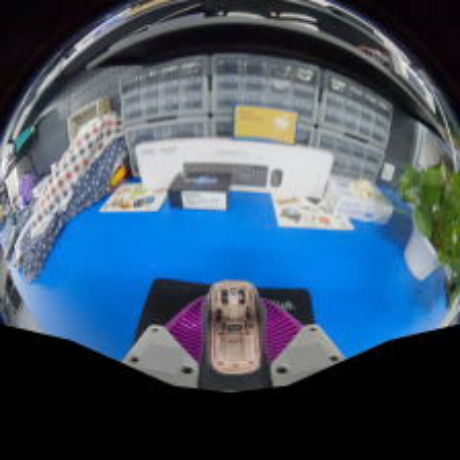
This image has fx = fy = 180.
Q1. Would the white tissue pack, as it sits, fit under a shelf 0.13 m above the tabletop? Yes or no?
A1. yes

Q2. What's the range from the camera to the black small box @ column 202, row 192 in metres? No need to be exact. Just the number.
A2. 0.39

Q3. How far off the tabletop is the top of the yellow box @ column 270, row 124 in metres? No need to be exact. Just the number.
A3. 0.23

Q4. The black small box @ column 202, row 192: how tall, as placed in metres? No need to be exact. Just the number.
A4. 0.06

